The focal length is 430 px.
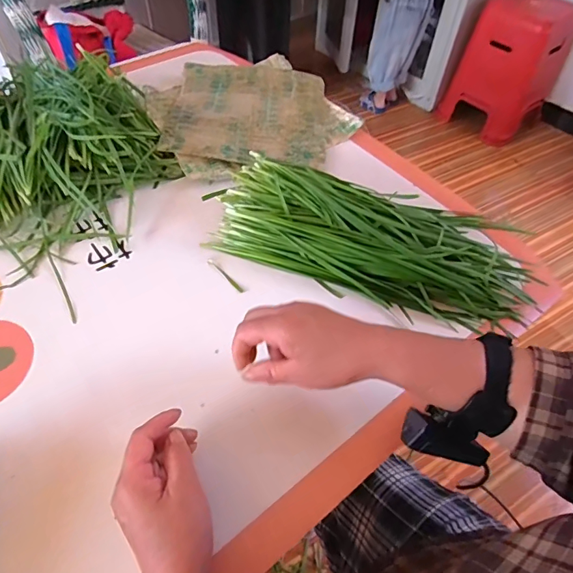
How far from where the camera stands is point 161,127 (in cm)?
61.3

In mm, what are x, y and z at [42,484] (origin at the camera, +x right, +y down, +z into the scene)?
(-201, 164, 355)

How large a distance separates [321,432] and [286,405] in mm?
39

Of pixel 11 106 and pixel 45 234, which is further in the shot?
pixel 11 106

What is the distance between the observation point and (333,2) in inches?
83.05

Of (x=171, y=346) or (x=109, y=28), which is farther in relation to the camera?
(x=109, y=28)

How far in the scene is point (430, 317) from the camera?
0.47 metres

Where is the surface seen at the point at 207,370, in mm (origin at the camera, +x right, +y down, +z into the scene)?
(-78, 83, 425)

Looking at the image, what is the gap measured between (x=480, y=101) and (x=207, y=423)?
1857mm

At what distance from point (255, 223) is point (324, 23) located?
2.12 metres

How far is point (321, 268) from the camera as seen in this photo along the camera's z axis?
488mm

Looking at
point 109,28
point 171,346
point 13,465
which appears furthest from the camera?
point 109,28

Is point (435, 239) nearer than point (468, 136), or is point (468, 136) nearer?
point (435, 239)

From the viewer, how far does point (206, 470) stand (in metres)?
0.37

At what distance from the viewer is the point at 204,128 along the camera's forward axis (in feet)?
2.06

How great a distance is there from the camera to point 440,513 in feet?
1.64

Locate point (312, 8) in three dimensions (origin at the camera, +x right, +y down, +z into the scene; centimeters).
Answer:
(13.1, -141.5, 218.9)

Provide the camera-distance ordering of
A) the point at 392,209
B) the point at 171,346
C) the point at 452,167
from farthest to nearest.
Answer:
the point at 452,167 → the point at 392,209 → the point at 171,346

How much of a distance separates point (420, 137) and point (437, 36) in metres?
0.40

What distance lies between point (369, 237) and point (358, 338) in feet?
0.56

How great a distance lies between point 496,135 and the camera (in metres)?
1.82

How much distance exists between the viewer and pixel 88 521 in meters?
0.34

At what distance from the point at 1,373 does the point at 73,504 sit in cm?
15.0
